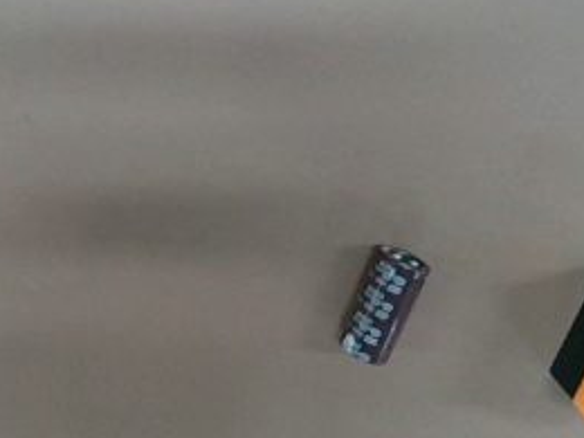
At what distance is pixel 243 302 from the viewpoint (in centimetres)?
50.7

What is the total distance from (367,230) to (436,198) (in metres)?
0.04

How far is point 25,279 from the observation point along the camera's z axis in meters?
0.48

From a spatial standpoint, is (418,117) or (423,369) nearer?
(418,117)

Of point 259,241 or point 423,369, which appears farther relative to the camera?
point 423,369

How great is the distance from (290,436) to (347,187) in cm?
16.2

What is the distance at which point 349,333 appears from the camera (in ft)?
1.66

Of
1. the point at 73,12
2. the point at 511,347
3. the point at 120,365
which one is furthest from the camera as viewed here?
the point at 511,347

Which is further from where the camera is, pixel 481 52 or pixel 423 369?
pixel 423 369

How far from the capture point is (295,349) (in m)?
0.52

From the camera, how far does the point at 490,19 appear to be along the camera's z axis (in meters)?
0.47

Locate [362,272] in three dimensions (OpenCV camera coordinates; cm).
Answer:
(3.9, 3.0, 51.2)

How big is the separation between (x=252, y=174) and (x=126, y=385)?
14.9 cm

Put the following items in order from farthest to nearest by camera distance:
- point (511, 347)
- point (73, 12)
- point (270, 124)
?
1. point (511, 347)
2. point (270, 124)
3. point (73, 12)

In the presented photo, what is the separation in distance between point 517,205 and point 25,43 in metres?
0.29

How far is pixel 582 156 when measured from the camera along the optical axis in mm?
507

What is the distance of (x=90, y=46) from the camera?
44.2 cm

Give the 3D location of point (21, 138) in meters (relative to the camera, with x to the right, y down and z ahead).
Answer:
(-0.146, -0.043, 0.453)

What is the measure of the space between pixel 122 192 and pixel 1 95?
0.08 meters

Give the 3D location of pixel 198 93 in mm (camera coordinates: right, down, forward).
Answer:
(-50, -67, 460)

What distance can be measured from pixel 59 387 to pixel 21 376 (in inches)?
0.93

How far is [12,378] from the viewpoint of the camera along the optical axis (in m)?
0.50

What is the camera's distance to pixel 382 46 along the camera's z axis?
0.47 metres
